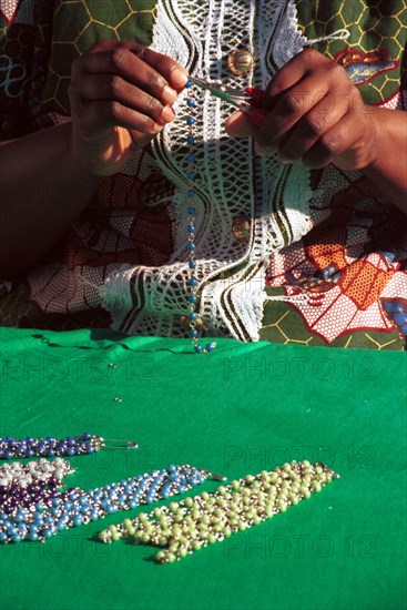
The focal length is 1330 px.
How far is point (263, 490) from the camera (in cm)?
81.2
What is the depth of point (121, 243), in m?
1.112
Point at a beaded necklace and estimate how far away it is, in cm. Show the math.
Pixel: (192, 232)
Edges: (190, 81), (196, 352)
Size in the image = √((196 - 190)² + (352 - 81)²) = 271 px
True size ≈ 21.0 cm
Distance = focal length × true size / size in the image = 1330 × 21.0 / 271 = 103.1 cm
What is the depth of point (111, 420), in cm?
88.5
